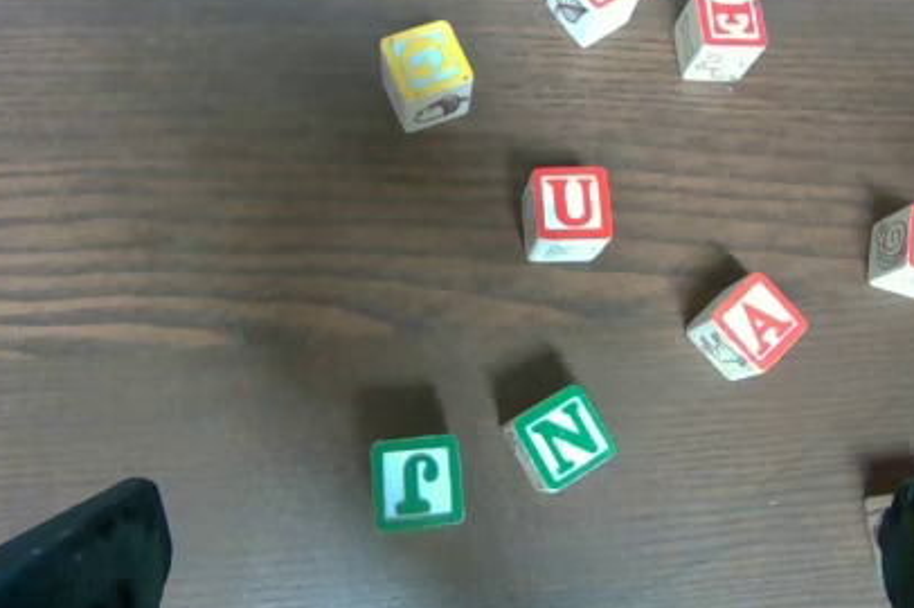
in the picture, is the yellow-faced cube at [419, 52] down or up relative to the green block at [415, 462]? Up
Is a finger opening of 5.8cm too small for the yellow-faced cube at [419, 52]? Nope
Is the green block at [415, 462] thinner than 6cm across? Yep
